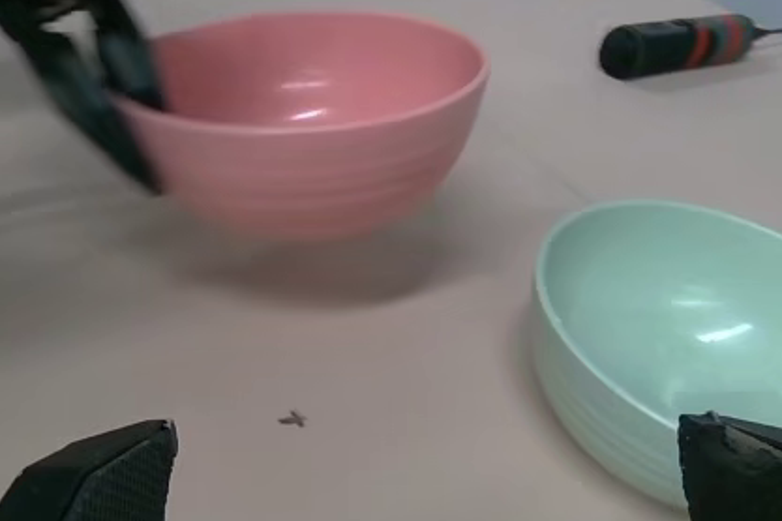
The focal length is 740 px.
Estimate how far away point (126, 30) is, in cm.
25.7
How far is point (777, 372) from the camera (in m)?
0.26
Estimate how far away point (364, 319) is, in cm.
29.0
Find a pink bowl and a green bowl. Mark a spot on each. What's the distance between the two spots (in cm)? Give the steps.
Pink bowl: pixel (304, 109), depth ≈ 32.7 cm
Green bowl: pixel (737, 345), depth ≈ 27.0 cm
Gap across the image ≈ 19.5 cm
Depth gap = 32.7 - 27.0 = 5.7 cm
Total distance = √(gap across the image² + depth gap²) = √(19.5² + 5.7²) = 20.3 cm
